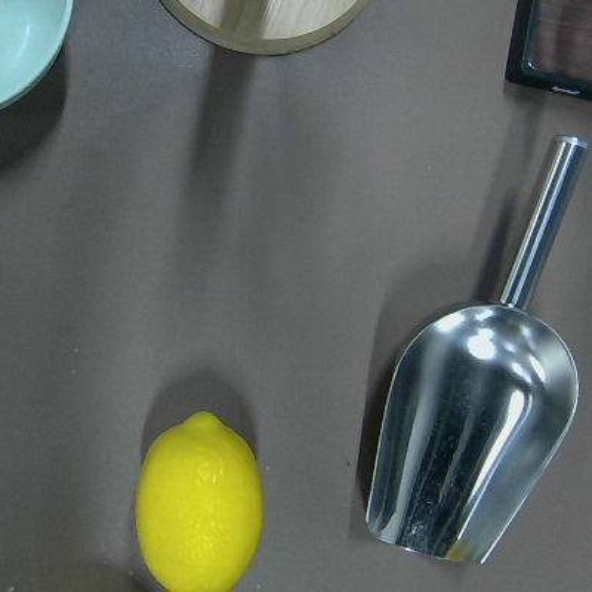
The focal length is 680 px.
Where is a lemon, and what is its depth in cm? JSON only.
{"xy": [200, 502], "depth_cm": 32.0}
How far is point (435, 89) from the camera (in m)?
0.409
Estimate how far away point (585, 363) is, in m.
0.403
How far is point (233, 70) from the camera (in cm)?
40.2
